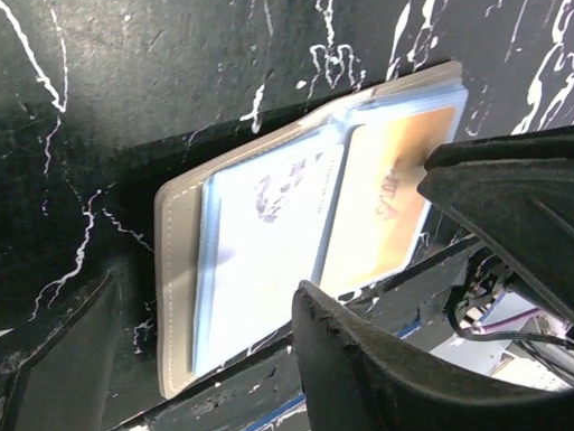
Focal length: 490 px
- Is the gap between the camera and the spot at x=498, y=366 smaller than 600 mm? (yes/no)
- no
- The spot at x=110, y=352 farther than the spot at x=26, y=49 by?
- 32 mm
- The spot at x=44, y=293 is how far from the camera?
- 132 mm
- Which is farther from the spot the photo was taken from, the spot at x=261, y=138 or the spot at x=50, y=40?
- the spot at x=261, y=138
